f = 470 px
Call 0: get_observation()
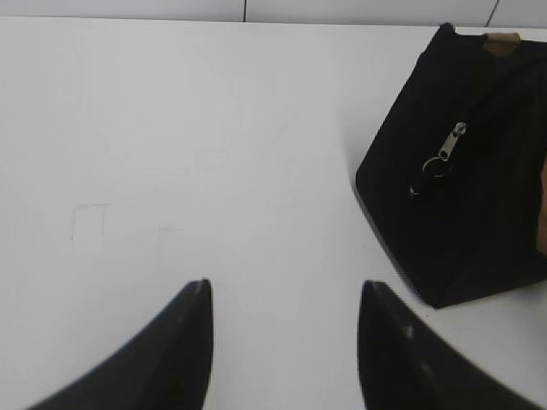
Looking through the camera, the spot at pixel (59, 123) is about 19.4 inches away.
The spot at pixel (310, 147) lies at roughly 19.3 inches from the camera.
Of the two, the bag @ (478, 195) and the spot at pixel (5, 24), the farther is the spot at pixel (5, 24).
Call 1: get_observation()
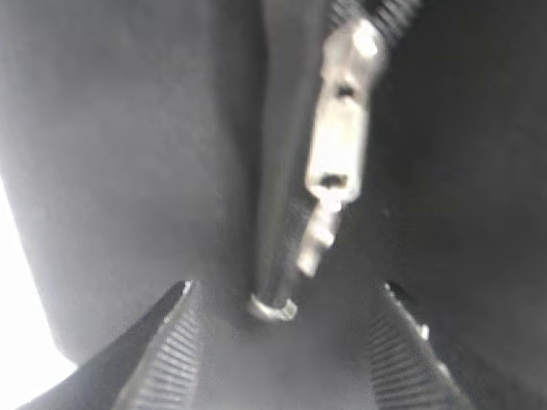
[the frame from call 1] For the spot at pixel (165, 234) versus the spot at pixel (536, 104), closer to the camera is the spot at pixel (536, 104).
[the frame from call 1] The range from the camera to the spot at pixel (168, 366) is 3.6 inches.
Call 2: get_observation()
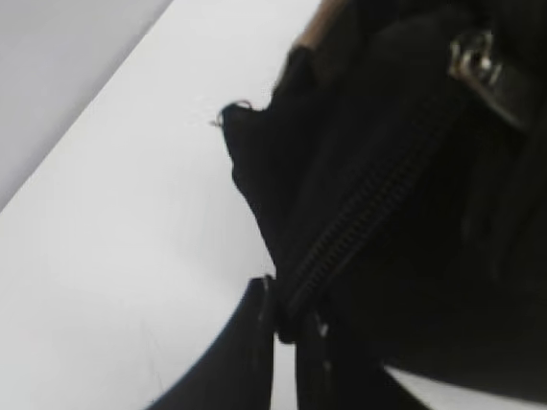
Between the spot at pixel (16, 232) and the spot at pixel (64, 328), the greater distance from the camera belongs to the spot at pixel (16, 232).
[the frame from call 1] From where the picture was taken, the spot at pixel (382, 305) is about 4.2 inches away.
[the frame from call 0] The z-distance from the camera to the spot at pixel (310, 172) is 18.3 inches.
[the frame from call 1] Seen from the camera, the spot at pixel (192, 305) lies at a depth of 4.2 inches.
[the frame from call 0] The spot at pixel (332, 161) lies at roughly 18.8 inches from the camera.
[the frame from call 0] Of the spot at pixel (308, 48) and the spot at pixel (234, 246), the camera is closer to the spot at pixel (234, 246).
